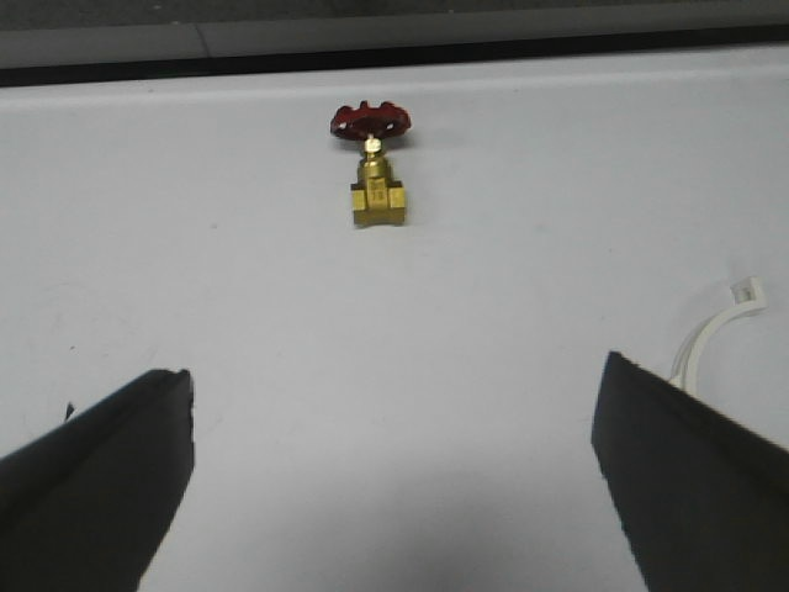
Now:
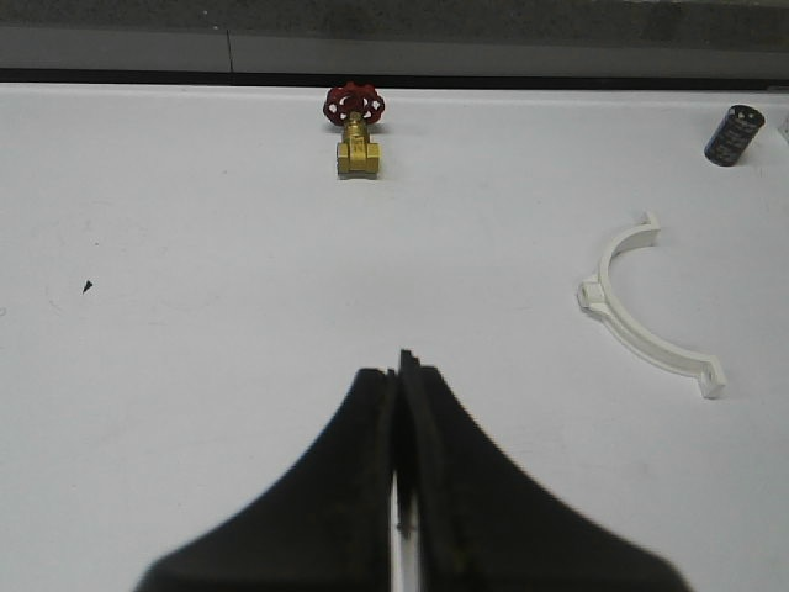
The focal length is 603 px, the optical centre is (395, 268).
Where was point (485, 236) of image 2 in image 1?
[539, 310]
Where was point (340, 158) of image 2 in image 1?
[356, 210]
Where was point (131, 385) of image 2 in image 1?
hidden
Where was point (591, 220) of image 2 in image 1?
[675, 276]
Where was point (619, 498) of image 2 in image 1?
out of view
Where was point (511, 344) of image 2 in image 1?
[569, 477]
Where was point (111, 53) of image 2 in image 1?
[51, 51]
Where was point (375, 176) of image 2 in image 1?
[401, 222]
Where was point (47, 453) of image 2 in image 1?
out of view
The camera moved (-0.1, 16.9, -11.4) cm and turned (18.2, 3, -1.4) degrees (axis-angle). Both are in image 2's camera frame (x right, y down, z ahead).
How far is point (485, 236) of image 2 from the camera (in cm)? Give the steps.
Same point in image 1: (539, 310)
Lens distortion: small
With the camera's turn undone = (539, 310) rotated by (-18.2, -3, 1.4) degrees = (512, 516)
Shift in y = 516 − 236 = 280 px
Pixels from centre = 516 − 268 = 248 px
Depth = (focal length × move down − pixels from centre × move ahead) ÷ shift = (603 × 16.9 − 248 × (-11.4)) ÷ 280 = (10190.7 − (-2827.2)) ÷ 280 = 13017.9 ÷ 280 = 46.5 cm
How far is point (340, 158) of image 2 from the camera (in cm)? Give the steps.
Same point in image 1: (356, 210)
Lens distortion: small
With the camera's turn undone = (356, 210) rotated by (-18.2, -3, 1.4) degrees = (322, 403)
Shift in y = 403 − 158 = 245 px
Pixels from centre = 403 − 268 = 135 px
Depth = (focal length × move down − pixels from centre × move ahead) ÷ shift = (603 × 16.9 − 135 × (-11.4)) ÷ 245 = (10190.7 − (-1539)) ÷ 245 = 11729.7 ÷ 245 = 47.9 cm
